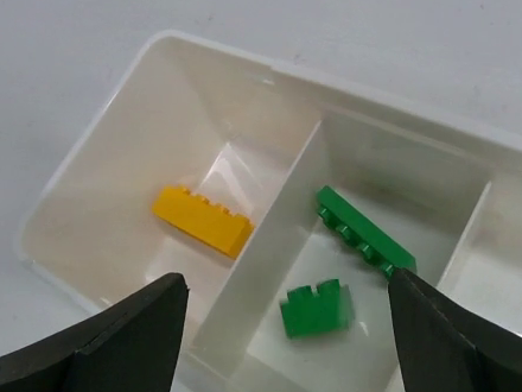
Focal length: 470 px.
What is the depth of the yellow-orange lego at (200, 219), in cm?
26.7
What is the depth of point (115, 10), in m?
0.419
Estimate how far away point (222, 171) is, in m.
0.320
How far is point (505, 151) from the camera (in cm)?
18.0
